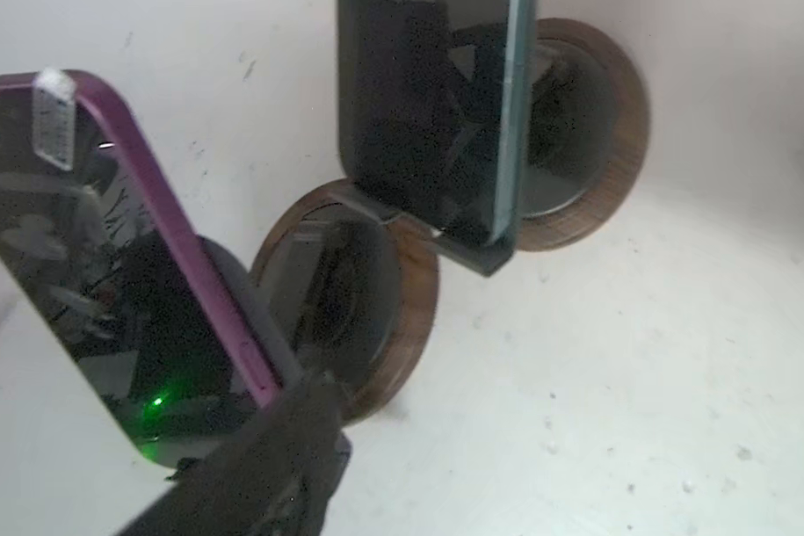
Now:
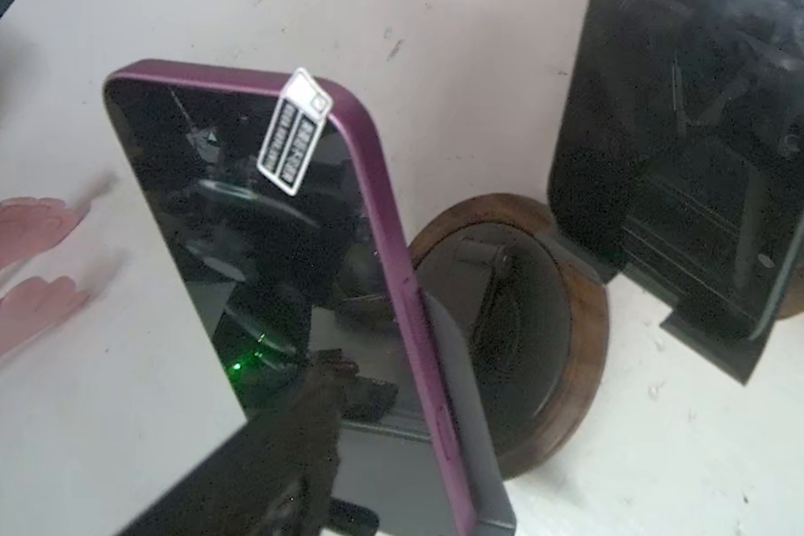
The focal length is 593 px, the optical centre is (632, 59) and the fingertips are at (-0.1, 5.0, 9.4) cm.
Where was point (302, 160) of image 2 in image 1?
[67, 138]
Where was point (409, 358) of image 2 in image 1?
[196, 297]
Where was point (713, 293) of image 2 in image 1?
[470, 214]
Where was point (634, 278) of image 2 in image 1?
[416, 214]
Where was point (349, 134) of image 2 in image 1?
[97, 108]
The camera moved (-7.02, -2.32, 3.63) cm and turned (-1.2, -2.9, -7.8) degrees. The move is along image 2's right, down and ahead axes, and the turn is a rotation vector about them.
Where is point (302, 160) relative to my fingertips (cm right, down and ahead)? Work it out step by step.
In image 1: (67, 138)
Lens distortion: small
Without the rotation = (67, 138) rotated by (1.2, 2.9, 7.8) degrees = (118, 50)
Parallax in x = 118 - 302 = -184 px
Pixels from centre = 118 - 632 = -514 px
Depth = (focal length * move right - pixels from centre * move ahead) / parallax = (593 * (-7.02) - (-514) * 3.63) / (-184) = (-4162.86 - (-1865.82)) / (-184) = -2297.04 / (-184) = 12.5 cm
Right of the camera = (x - centre x) * depth / focal length = (302 - 632) * 12.5 / 593 = -7.0 cm
Down from the camera = (y - centre y) * depth / focal length = (160 - 59) * 12.5 / 593 = 2.1 cm
From the fingertips = (right, down, depth) - fingertips = (-7.0, 2.1, 12.5) - (-0.1, 5.0, 9.4) = (-6.9, -2.9, 3.1) cm
Would closing now pinch that exact spot? no
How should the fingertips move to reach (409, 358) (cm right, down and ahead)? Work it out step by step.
In image 1: (196, 297)
Lens distortion: small
Without the rotation = (196, 297) rotated by (1.2, 2.9, 7.8) degrees = (218, 218)
Parallax in x = 218 - 409 = -191 px
Pixels from centre = 218 - 632 = -414 px
Depth = (focal length * move right - pixels from centre * move ahead) / parallax = (593 * (-7.02) - (-414) * 3.63) / (-191) = (-4162.86 - (-1502.82)) / (-191) = -2660.04 / (-191) = 13.9 cm
Right of the camera ≈ -5.3 cm
Down from the camera ≈ 6.6 cm
From the fingertips = (right, down, depth) - fingertips = (-5.3, 6.6, 13.9) - (-0.1, 5.0, 9.4) = (-5.2, 1.6, 4.5) cm
Would closing now pinch that exact spot? no
